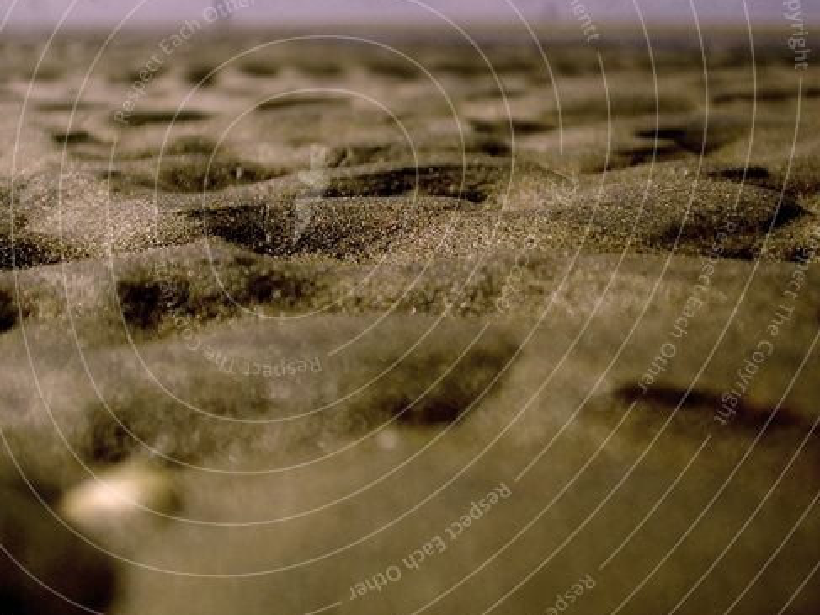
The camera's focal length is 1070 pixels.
How far back from the lens is the white shell on sand near <118, 496>?
Answer: 0.202 m
